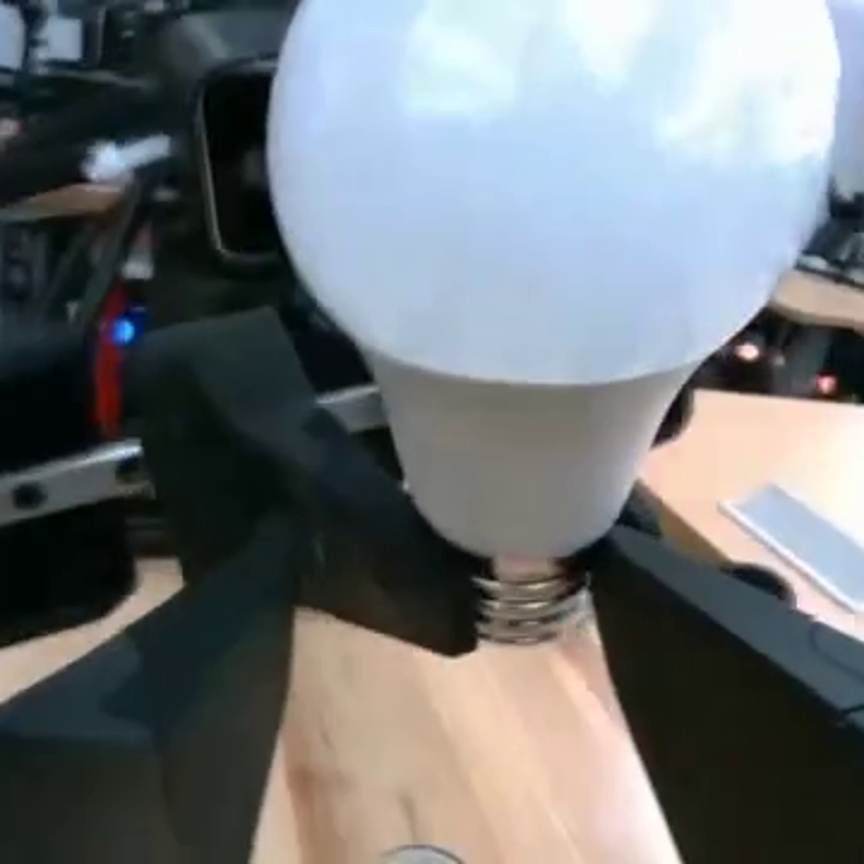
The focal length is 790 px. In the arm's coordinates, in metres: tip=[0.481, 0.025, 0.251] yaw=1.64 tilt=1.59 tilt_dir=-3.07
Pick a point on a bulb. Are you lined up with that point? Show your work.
Bulb: at (548, 267)
Going straight down, the gripper lands at: (465, 559)
Offset right in the picture ≈ -0.004 m
Offset up in the picture ≈ -0.025 m, after correcting for the viewing angle (in raw pixels, the point is above the landing spot)
Picture right, in the arm's axes = (cos(yaw), sin(yaw)) = (cos(1.64), sin(1.64)) = (-0.069, 0.998)
Picture up, in the arm's axes = (-sin(yaw), cos(yaw)) = (-0.998, -0.069)
Move = offset right × picture right + offset up × picture up = -0.004 × (-0.069, 0.998) + (-0.025) × (-0.998, -0.069) = (0.025, -0.002) m
Target = tip + move = (0.481, 0.025) + (0.025, -0.002) = (0.506, 0.023) m
Length of the move = √(0.025² + (-0.002)²) = 0.025 m
Lined up (within 0.02 m)? 0.025 ≥ 0.02, so no
